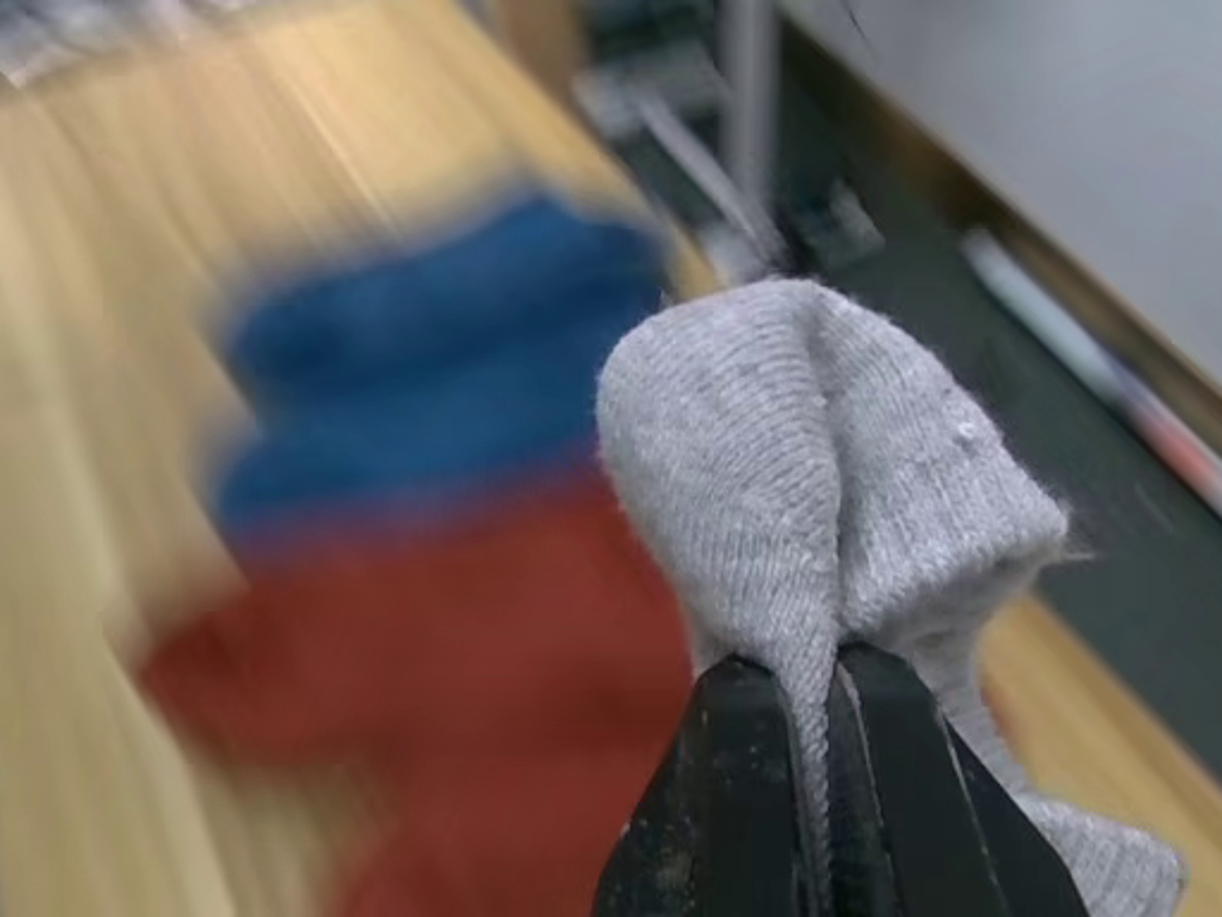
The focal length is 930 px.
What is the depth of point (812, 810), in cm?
8.0
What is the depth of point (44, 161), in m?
0.385
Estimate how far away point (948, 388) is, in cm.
10.3
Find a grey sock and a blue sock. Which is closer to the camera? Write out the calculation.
Grey sock: at (822, 490), depth ≈ 9.3 cm
Blue sock: at (383, 323), depth ≈ 32.4 cm
Depths: 9.3 < 32.4
Answer: grey sock
